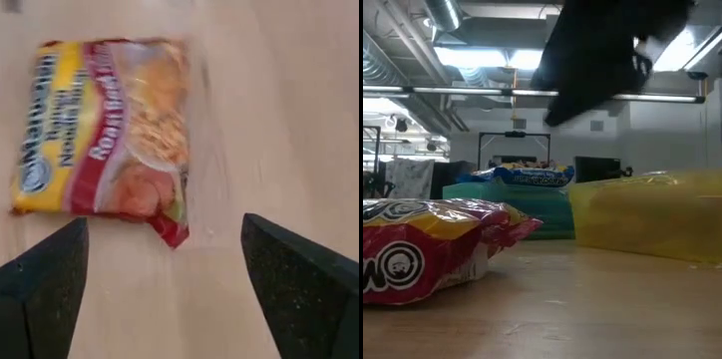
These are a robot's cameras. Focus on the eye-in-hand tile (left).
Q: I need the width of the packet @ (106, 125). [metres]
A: 0.101 m.
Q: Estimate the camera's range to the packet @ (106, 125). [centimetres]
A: 19.1 cm.
